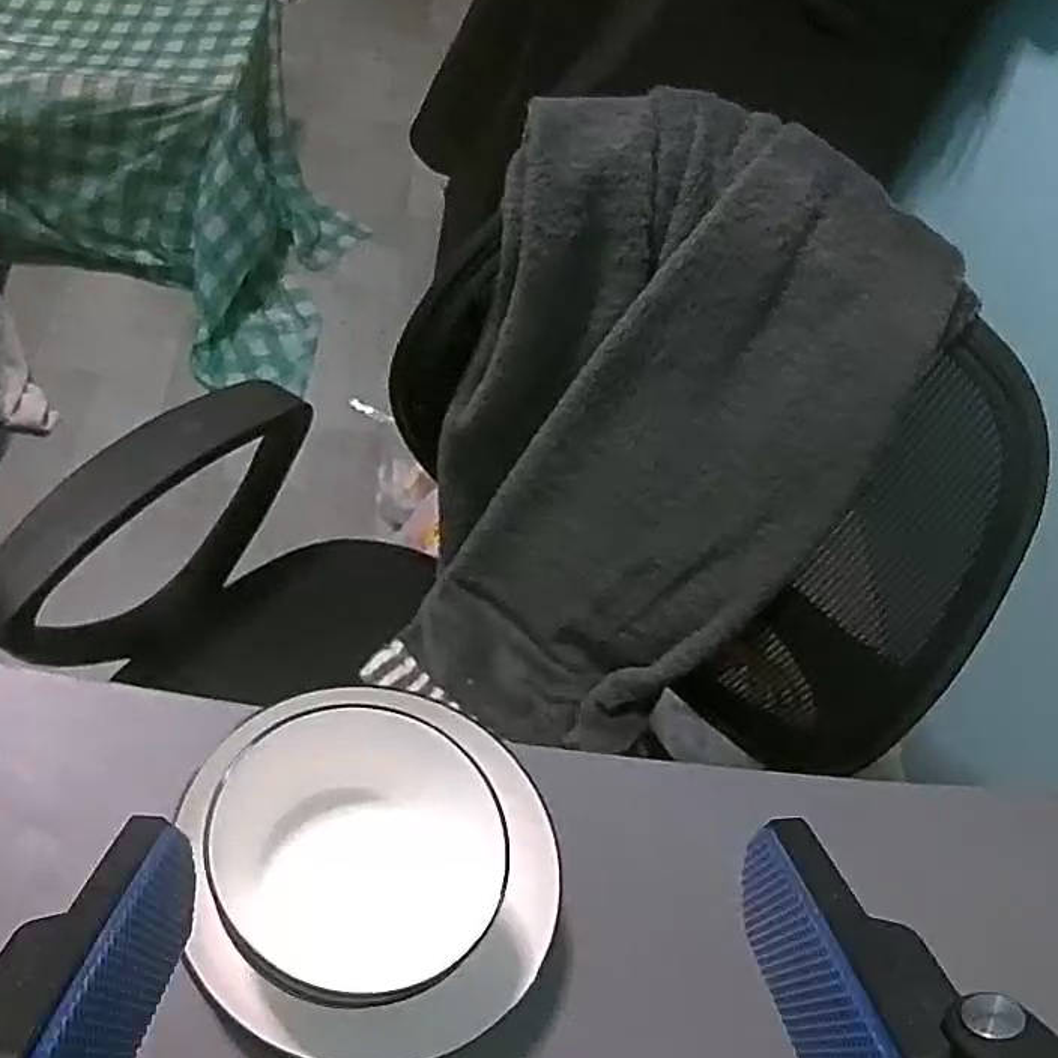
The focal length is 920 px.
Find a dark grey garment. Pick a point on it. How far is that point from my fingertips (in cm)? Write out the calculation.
Where the fingertips would meet: pixel (457, 822), depth ≈ 13.1 cm
Dark grey garment: pixel (714, 328), depth ≈ 50.3 cm
Forward = object depth - fingertip depth = 50.3 - 13.1 = 37.2 cm
Right of the fingertips ≈ 14.8 cm
Down from the fingertips ≈ -18.3 cm
Straight-line distance = sqrt(forward^2 + right^2 + down^2) = sqrt(37.2^2 + 14.8^2 + (-18.3)^2) = 44.0 cm
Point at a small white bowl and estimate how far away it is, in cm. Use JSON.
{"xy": [389, 876], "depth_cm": 31.0}
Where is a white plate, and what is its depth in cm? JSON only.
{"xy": [406, 1033], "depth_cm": 33.2}
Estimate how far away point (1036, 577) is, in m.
0.68
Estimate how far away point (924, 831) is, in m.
0.49
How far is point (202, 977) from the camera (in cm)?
33.1
